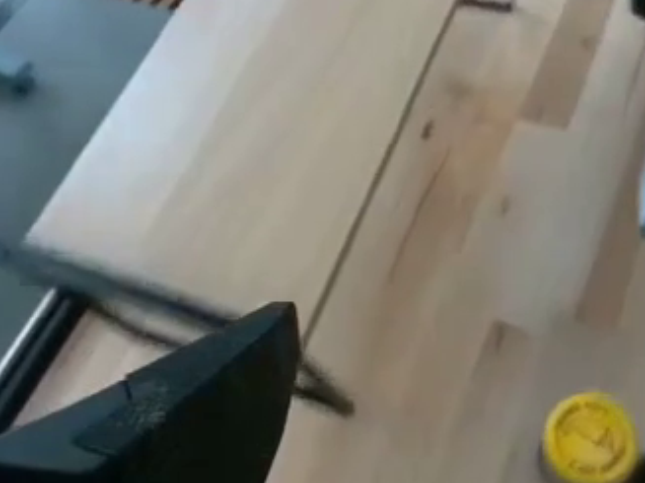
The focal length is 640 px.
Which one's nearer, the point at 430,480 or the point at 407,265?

The point at 430,480

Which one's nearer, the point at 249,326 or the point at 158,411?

The point at 158,411

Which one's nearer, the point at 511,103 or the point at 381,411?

The point at 381,411

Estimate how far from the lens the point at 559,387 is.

44 cm

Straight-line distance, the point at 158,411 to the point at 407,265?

45 cm

